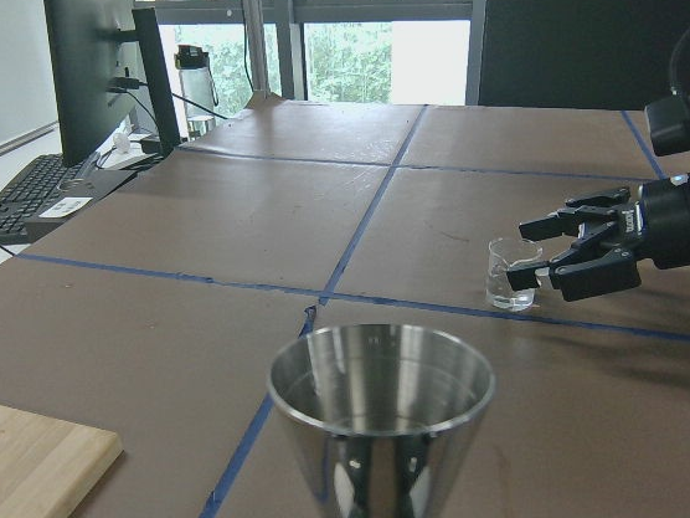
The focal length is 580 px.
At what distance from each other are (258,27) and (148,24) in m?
0.300

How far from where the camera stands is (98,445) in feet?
1.322

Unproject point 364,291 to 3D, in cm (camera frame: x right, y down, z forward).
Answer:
(2.0, 3.4, 60.9)

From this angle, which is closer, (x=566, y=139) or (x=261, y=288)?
(x=261, y=288)

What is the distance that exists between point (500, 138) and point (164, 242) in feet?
2.091

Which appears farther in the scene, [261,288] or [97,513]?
[261,288]

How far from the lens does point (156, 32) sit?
3.426 ft

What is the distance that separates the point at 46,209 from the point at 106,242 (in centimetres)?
26.4

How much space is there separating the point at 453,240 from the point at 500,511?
38.2 cm

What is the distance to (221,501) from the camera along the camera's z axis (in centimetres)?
38.1

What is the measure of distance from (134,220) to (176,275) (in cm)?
17.8

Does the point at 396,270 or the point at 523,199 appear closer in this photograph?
the point at 396,270

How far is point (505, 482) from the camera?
1.279 ft

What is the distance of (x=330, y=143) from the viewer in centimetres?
105.5

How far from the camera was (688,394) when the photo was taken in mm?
459

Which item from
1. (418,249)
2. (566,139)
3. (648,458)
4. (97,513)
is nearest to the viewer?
(97,513)

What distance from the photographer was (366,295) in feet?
1.974

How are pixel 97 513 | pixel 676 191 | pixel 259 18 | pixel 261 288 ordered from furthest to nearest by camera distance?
pixel 259 18 > pixel 261 288 > pixel 676 191 > pixel 97 513

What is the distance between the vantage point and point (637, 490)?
0.381 metres

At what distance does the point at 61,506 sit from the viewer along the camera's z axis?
0.362 meters

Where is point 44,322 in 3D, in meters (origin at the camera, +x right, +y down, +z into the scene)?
(-0.302, 0.064, 0.574)

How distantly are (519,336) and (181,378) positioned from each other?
11.98 inches

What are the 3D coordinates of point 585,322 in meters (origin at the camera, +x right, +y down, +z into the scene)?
(0.226, 0.060, 0.548)
